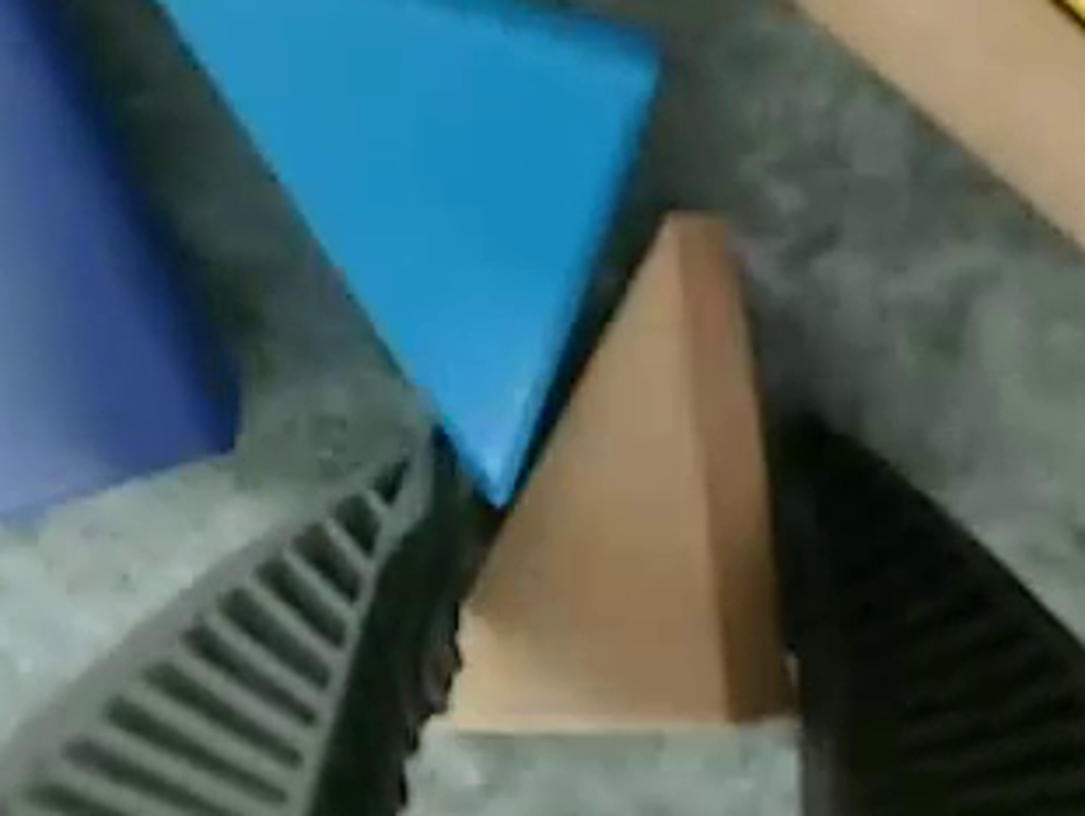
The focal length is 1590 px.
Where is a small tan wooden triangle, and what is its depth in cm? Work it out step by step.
Pixel: (628, 562)
Edge pixels: (619, 302), (619, 730)
Span in pixels = 730 - 302 = 428 px
Actual span ≈ 2.9 cm
Distance from the camera = focal length × actual span / span in pixels = 1590 × 2.9 / 428 = 10.8 cm
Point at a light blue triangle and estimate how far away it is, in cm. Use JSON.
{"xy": [425, 145], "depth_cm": 9.4}
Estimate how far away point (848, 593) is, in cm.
10.1
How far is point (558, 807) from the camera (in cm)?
12.6
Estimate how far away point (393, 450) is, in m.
0.11
